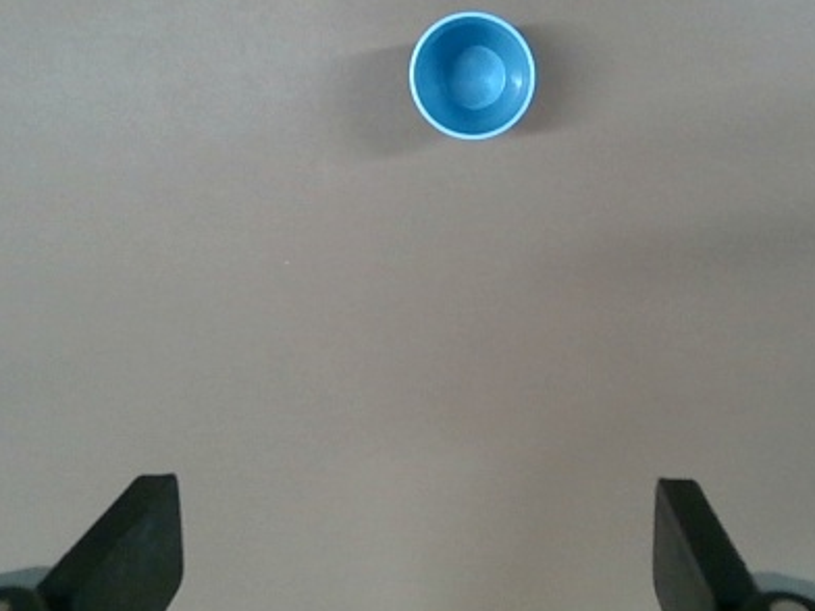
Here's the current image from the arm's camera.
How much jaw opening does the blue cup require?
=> 3.4in
